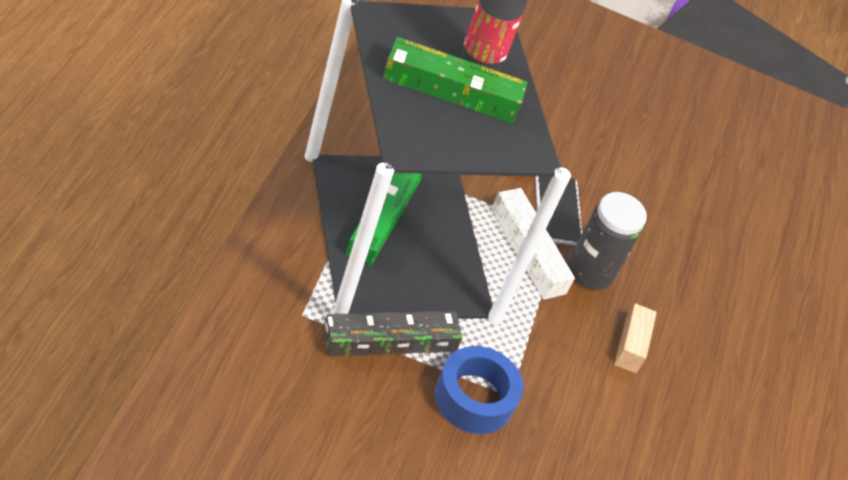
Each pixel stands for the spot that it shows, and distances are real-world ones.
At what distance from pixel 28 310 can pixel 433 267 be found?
42.02 inches

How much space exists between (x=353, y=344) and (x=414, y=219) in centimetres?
28.2

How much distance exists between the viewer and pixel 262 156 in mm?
3035

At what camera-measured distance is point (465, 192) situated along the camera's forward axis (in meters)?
2.065

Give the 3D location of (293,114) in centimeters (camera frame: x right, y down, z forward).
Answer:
(-31.8, -30.6, 314.5)

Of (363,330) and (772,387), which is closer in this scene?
(363,330)

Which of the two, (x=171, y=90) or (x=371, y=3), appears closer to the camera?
(x=371, y=3)

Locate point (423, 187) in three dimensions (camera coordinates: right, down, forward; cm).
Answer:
(-0.1, -8.3, 204.1)

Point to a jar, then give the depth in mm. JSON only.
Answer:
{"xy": [607, 240], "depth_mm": 1906}

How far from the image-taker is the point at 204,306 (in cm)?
180.8

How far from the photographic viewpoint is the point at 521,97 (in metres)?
1.688

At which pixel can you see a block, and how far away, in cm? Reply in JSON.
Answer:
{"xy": [635, 338], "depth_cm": 190.2}

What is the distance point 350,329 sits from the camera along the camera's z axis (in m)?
1.795

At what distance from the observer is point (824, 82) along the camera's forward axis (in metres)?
2.957

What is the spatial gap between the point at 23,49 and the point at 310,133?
1361 millimetres

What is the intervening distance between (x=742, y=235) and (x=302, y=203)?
740 millimetres

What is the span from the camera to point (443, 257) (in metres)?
1.959

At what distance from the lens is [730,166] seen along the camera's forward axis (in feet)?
7.393

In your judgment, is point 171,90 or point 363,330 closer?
point 363,330
